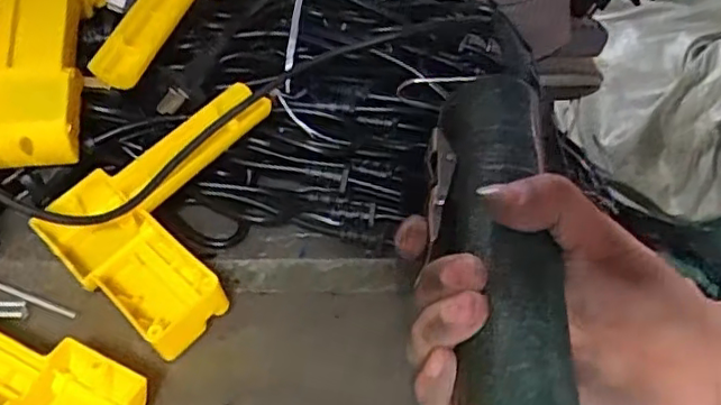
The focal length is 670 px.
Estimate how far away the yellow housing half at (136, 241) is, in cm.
36.5
